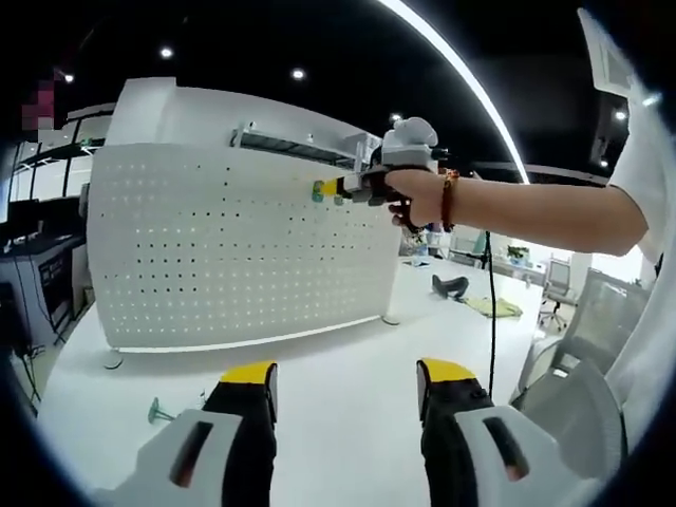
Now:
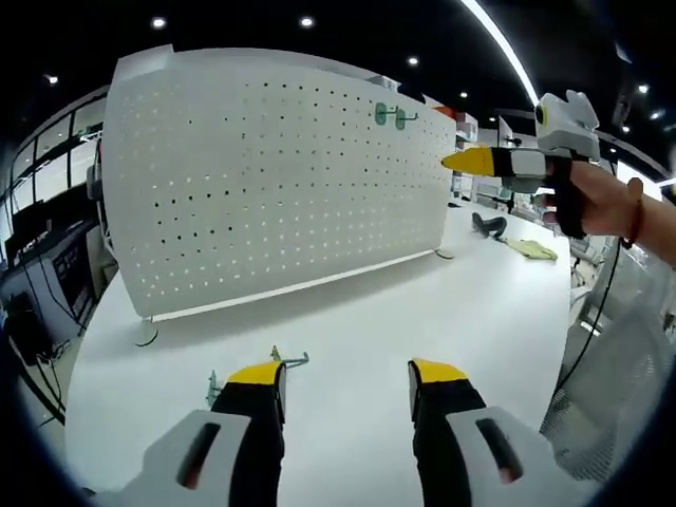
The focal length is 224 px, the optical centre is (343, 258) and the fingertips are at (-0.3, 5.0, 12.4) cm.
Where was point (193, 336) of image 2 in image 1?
[153, 370]
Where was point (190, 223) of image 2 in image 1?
[163, 266]
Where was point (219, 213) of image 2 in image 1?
[184, 263]
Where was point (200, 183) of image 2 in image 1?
[172, 234]
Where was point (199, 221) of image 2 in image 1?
[170, 266]
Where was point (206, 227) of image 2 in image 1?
[174, 273]
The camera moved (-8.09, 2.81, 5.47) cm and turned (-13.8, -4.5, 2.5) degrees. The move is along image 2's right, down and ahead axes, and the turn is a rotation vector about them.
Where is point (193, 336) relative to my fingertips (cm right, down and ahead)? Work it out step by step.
Same point in image 1: (153, 370)
Lens distortion: too large to triangulate
Depth: about 25.2 cm
Right of the camera: about -21.3 cm
Down from the camera: about 11.0 cm
Offset = (right, down, depth) - fingertips = (-21.3, 11.0, 25.2) - (-0.3, 5.0, 12.4) = (-21.0, 6.0, 12.8) cm
Between the fingers? no
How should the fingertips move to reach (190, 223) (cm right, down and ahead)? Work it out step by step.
Same point in image 1: (163, 266)
Lens distortion: too large to triangulate
Depth: about 24.9 cm
Right of the camera: about -20.7 cm
Down from the camera: about -4.8 cm
Offset = (right, down, depth) - fingertips = (-20.7, -4.8, 24.9) - (-0.3, 5.0, 12.4) = (-20.4, -9.8, 12.5) cm
Between the fingers? no
